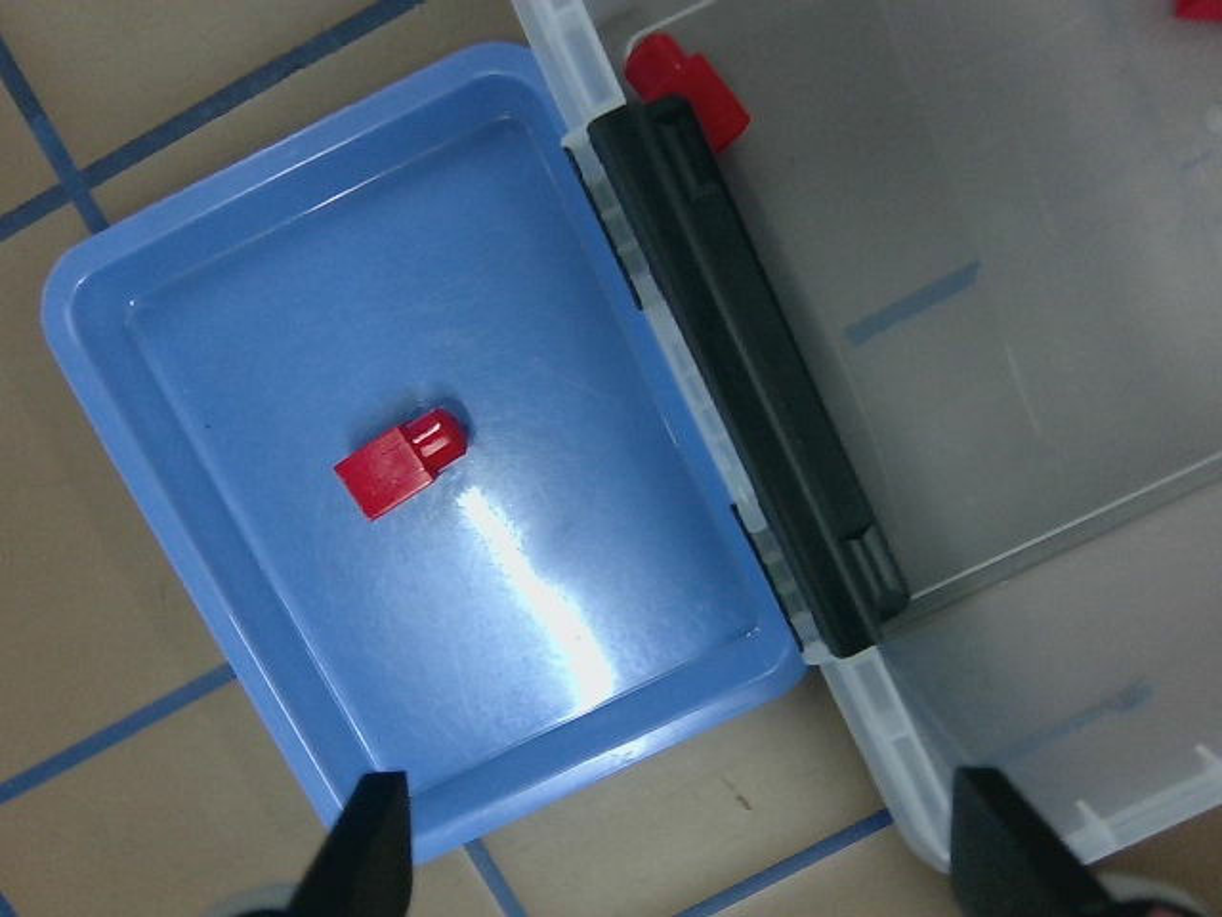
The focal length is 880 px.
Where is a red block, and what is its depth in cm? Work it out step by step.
Location: (405, 459)
Opposite edges: (351, 495), (458, 424)
Apparent span = √((458 - 351)² + (495 - 424)²) = 128 px
Actual span ≈ 5.9 cm
Depth = focal length · actual span / apparent span = 880 · 5.9 / 128 = 40.6 cm
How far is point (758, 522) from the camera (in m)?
0.281
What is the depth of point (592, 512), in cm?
44.5
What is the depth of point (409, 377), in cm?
43.4
